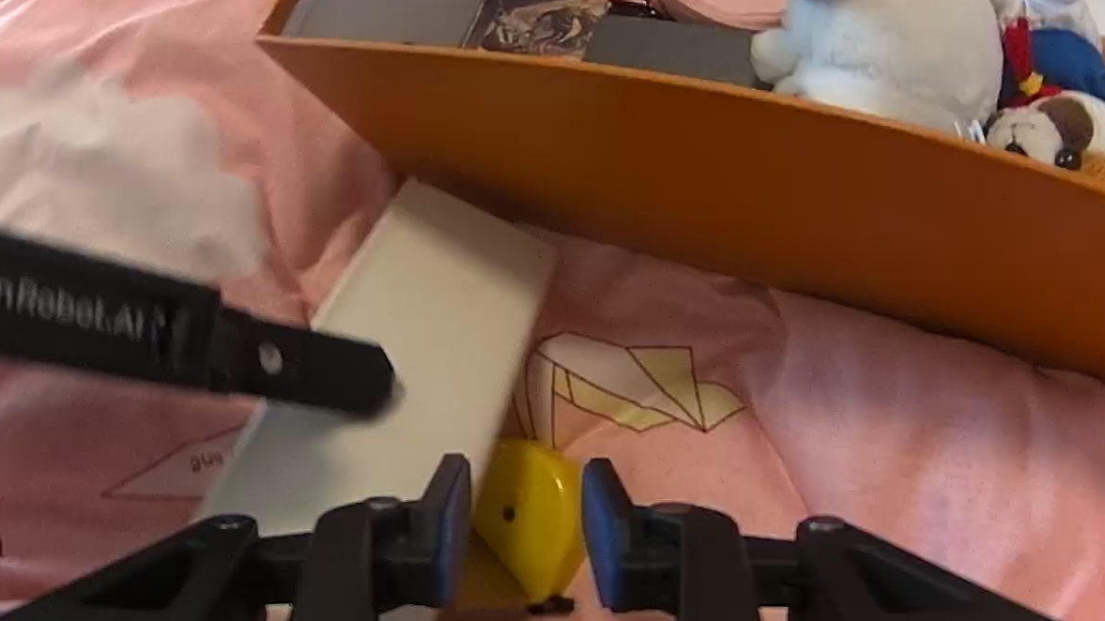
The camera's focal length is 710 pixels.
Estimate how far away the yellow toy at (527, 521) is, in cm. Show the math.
True size: about 5.6 cm
Opposite edges: (524, 439), (532, 606)
Size in the image = sqrt((532 - 524)^2 + (606 - 439)^2) = 167 px
Distance from the camera = focal length * true size / size in the image = 710 * 5.6 / 167 = 23.8 cm
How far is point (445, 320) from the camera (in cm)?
19.9
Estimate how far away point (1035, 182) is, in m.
0.105
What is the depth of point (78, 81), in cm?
22.9
